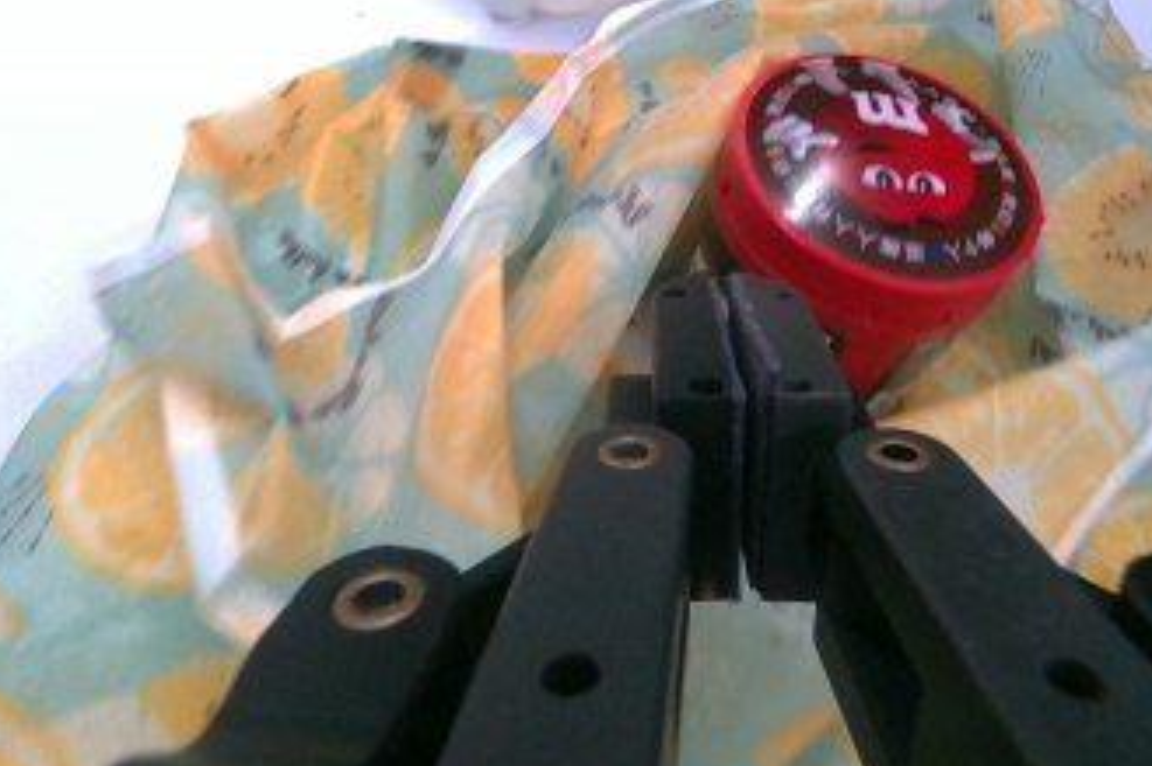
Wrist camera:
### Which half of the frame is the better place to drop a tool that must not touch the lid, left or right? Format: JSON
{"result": "left"}

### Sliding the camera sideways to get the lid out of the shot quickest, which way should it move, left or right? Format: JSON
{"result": "left"}

